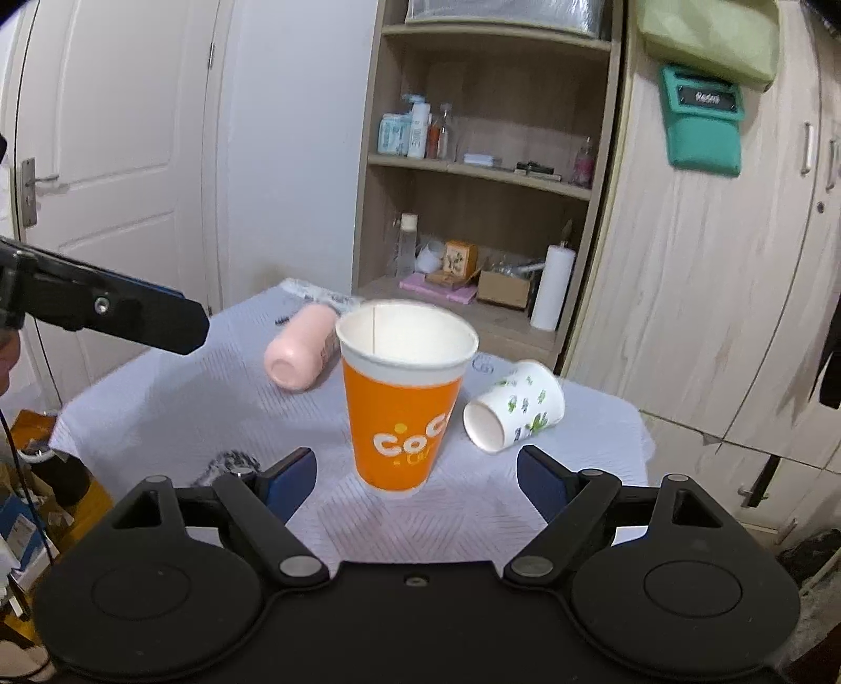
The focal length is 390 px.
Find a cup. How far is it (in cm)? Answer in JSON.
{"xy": [524, 404], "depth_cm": 34.3}
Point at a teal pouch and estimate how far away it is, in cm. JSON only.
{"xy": [702, 108], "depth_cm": 37.2}
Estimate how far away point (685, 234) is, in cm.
51.0
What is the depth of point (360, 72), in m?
0.962
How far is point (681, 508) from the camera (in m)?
0.073
